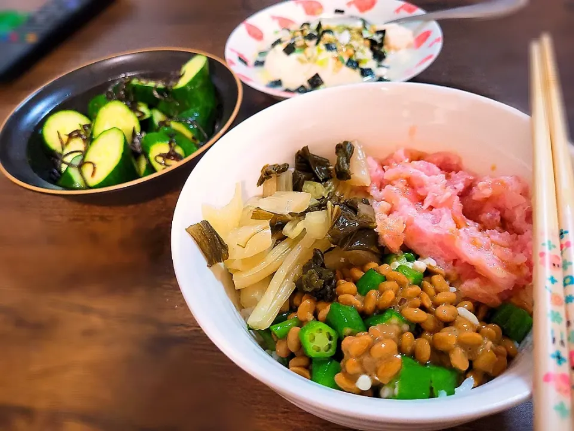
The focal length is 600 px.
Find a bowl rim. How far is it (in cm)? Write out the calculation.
Location: (323, 393)
Endpoints: (203, 160), (418, 423)
Apparent size = √((418 - 203)² + (423 - 160)²) = 340 px
True size ≈ 12.1 cm
Distance = focal length × true size / apparent size = 600 × 12.1 / 340 = 21.4 cm
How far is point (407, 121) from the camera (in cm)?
31.8
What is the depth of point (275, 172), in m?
0.306
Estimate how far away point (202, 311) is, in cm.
24.1
